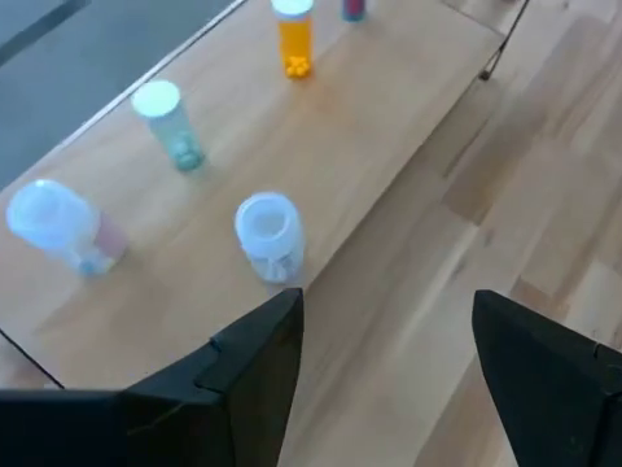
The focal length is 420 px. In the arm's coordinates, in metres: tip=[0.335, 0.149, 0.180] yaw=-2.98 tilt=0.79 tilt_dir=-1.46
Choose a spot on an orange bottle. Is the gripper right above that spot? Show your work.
Orange bottle: pixel (290, 23)
Going straight down, the gripper lands at: (359, 384)
Gap right in the picture ≈ -0.050 m
Gap up in the picture ≈ 0.219 m
Picture right, in the arm's axes = (cos(yaw), sin(yaw)) = (cos(-2.98), sin(-2.98)) = (-0.987, -0.161)
Picture up, in the arm's axes = (-sin(yaw), cos(yaw)) = (0.161, -0.987)
Move = gap right · picture right + gap up · picture up = -0.050 · (-0.987, -0.161) + 0.219 · (0.161, -0.987) = (0.085, -0.208) m
Goal = tip + move = (0.335, 0.149) + (0.085, -0.208) = (0.420, -0.059) m
Distance to move = √(0.085² + (-0.208)²) = 0.225 m
Lined up (within 0.02 m)? 0.225 ≥ 0.02, so no
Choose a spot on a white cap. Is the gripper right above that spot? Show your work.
White cap: pixel (154, 99)
Going straight down, the gripper lands at: (359, 384)
Gap right in the picture ≈ -0.119 m
Gap up in the picture ≈ 0.139 m
Picture right, in the arm's axes = (cos(yaw), sin(yaw)) = (cos(-2.98), sin(-2.98)) = (-0.987, -0.161)
Picture up, in the arm's axes = (-sin(yaw), cos(yaw)) = (0.161, -0.987)
Move = gap right · picture right + gap up · picture up = -0.119 · (-0.987, -0.161) + 0.139 · (0.161, -0.987) = (0.140, -0.118) m
Goal = tip + move = (0.335, 0.149) + (0.140, -0.118) = (0.475, 0.031) m
Distance to move = √(0.140² + (-0.118)²) = 0.183 m
Lined up (within 0.02 m)? 0.183 ≥ 0.02, so no
